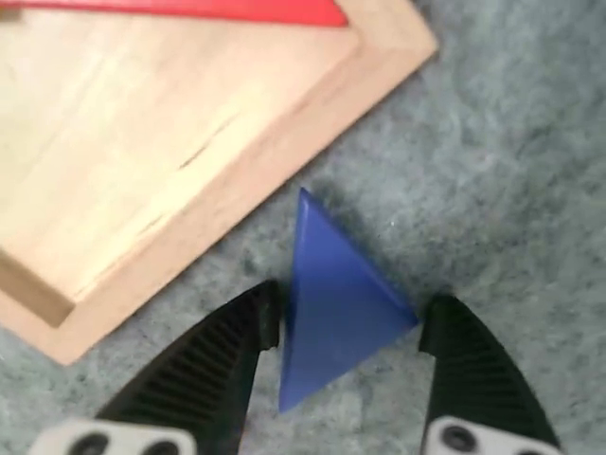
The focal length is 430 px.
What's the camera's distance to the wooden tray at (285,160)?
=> 3.6 inches.
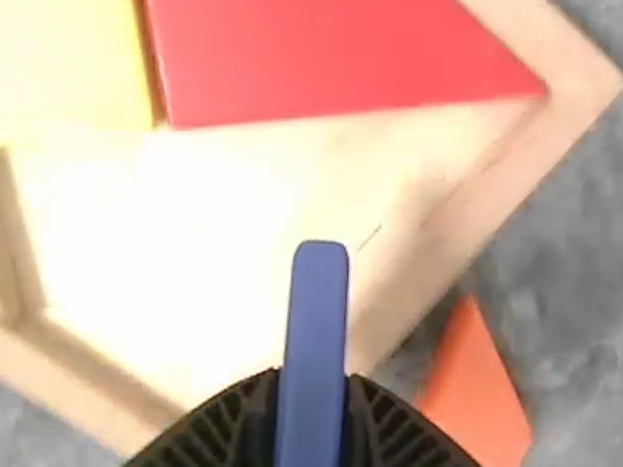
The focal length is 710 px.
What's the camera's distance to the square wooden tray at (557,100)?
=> 5.1 inches.
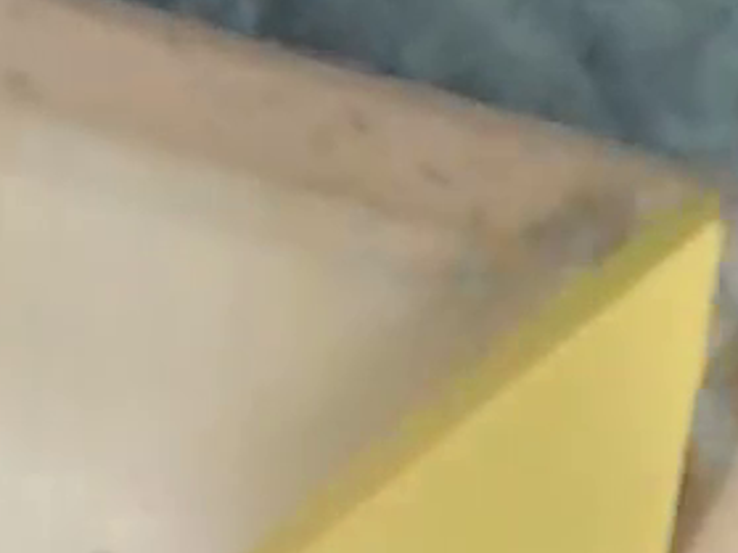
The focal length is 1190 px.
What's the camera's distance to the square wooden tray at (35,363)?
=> 5.0 inches.
